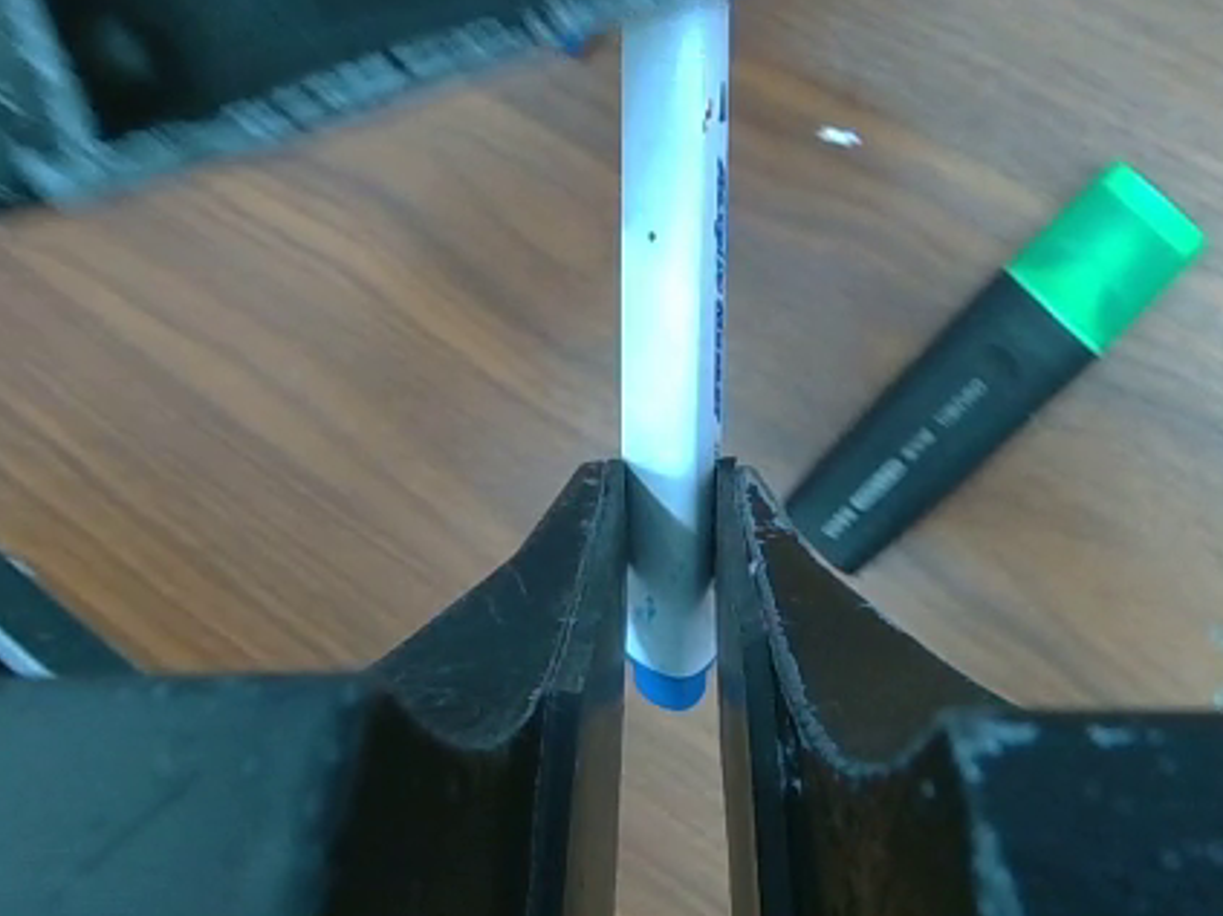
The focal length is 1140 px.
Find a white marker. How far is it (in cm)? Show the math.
Location: (675, 59)
Opposite edges: (623, 354), (721, 355)
Size in the image = √((721 − 623)² + (355 − 354)²) = 98 px
Actual size ≈ 1.2 cm
Depth = focal length × actual size / size in the image = 1140 × 1.2 / 98 = 14.0 cm
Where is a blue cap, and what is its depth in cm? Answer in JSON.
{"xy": [675, 694], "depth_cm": 15.1}
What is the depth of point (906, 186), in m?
0.259
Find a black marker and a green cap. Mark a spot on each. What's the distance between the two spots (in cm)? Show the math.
Black marker: at (1042, 322), depth ≈ 23.6 cm
Green cap: at (1111, 249), depth ≈ 23.2 cm
Gap in the image plane ≈ 2.0 cm
Depth gap = 23.6 − 23.2 = 0.4 cm
Straight-line distance = √(gap in the image plane² + depth gap²) = √(2.0² + 0.4²) = 2.0 cm
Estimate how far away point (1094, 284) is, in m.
0.233
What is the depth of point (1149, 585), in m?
0.247
